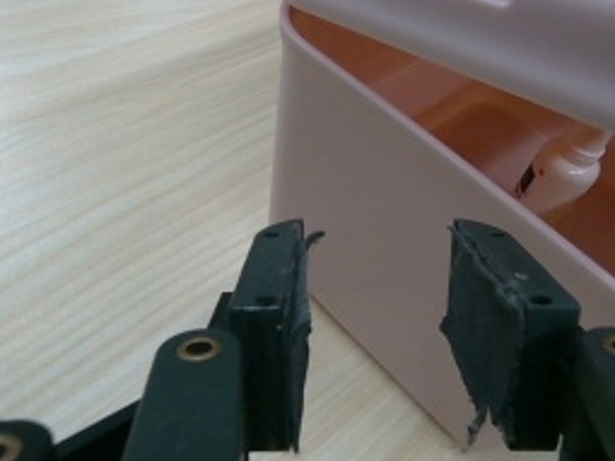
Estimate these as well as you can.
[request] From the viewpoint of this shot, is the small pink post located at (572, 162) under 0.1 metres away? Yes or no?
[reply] No.
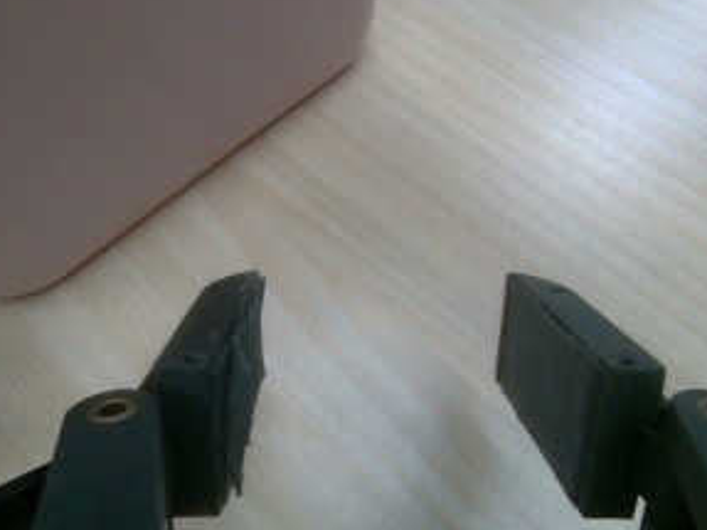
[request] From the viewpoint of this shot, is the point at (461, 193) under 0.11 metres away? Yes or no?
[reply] No.
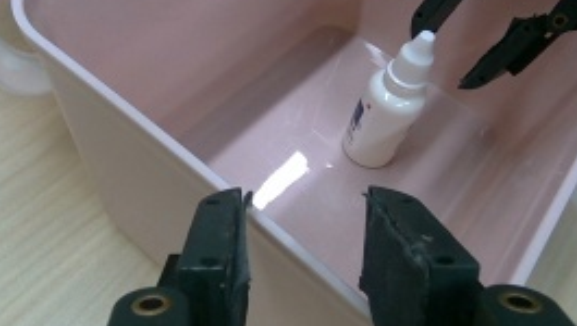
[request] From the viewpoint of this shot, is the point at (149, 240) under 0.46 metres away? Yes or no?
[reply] Yes.
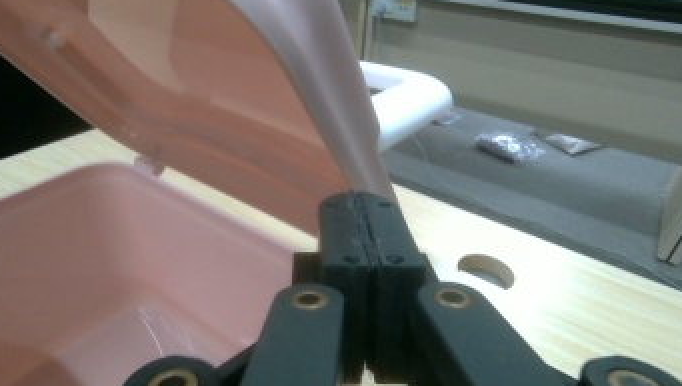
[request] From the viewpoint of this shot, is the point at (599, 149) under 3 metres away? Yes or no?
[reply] Yes.
